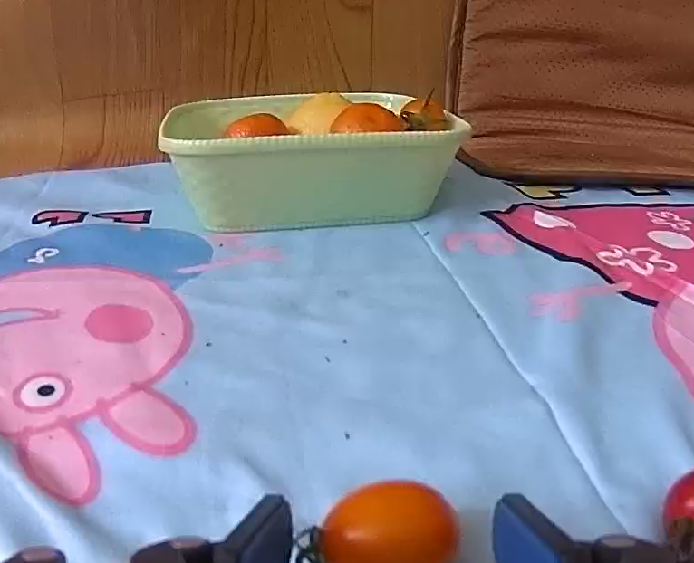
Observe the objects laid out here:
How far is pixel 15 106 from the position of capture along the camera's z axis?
521 millimetres

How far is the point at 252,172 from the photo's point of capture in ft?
1.118

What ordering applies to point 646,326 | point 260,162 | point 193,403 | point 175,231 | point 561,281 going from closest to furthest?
point 193,403 < point 646,326 < point 561,281 < point 260,162 < point 175,231

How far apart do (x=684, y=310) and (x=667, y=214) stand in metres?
0.149

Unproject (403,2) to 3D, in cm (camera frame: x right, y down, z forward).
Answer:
(4.4, -24.0, 54.2)

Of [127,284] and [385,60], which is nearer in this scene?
[127,284]

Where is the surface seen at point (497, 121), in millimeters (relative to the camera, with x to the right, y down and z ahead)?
(129, -142, 570)

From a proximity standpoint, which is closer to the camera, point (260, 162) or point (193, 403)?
point (193, 403)

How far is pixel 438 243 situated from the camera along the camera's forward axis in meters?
0.347

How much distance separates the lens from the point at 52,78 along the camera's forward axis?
517 mm

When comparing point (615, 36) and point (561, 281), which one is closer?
point (561, 281)

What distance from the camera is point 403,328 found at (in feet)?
0.881

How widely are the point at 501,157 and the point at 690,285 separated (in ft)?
0.739

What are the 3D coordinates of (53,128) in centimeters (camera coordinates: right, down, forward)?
(-25.1, -13.5, 53.0)

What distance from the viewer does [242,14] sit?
0.525 meters

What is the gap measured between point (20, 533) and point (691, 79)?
0.662 meters

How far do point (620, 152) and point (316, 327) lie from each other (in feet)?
1.226

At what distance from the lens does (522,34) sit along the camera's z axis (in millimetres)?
550

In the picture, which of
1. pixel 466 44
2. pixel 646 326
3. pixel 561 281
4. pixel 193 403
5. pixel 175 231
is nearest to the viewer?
pixel 193 403

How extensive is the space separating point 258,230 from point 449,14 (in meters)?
0.311

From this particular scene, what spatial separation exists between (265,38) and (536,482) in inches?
17.93

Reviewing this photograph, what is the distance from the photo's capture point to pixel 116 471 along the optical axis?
0.193m

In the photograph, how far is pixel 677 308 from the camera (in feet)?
0.933
